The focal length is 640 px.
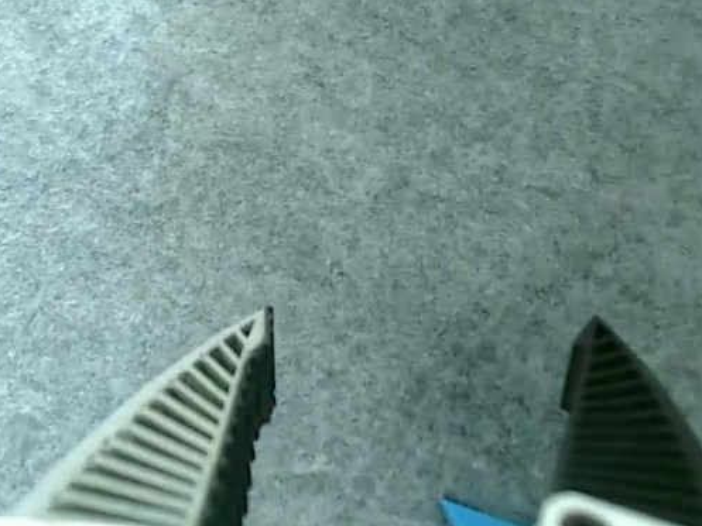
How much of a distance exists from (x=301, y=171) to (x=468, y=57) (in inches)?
2.77

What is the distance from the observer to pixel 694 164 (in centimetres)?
22.3

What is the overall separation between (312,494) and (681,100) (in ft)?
0.59

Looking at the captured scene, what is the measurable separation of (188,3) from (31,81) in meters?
0.06

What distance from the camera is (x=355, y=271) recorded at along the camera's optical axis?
0.695ft

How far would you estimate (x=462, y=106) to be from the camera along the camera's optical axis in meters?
0.22

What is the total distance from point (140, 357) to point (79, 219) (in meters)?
0.05

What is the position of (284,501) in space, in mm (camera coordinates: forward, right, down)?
(205, -21, 75)

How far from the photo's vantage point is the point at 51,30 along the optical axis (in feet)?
0.68

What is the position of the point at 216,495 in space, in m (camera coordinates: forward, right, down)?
(0.087, -0.018, 0.031)

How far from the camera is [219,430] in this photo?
96 millimetres

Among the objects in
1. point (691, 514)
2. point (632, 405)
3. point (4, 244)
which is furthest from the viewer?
point (4, 244)

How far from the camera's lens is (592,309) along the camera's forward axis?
8.65 inches

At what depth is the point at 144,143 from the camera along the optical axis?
0.682 ft

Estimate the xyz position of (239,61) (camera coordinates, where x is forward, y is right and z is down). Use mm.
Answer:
(212, -38, -68)

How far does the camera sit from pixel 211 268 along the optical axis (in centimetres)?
20.7

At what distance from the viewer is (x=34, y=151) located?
8.06 inches

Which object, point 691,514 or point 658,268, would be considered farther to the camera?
point 658,268

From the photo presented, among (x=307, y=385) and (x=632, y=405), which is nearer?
(x=632, y=405)

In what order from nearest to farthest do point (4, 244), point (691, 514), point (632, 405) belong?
point (691, 514) → point (632, 405) → point (4, 244)

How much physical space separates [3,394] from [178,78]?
0.375 feet

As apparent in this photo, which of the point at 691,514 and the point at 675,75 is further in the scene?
the point at 675,75

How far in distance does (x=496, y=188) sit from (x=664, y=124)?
0.06 m
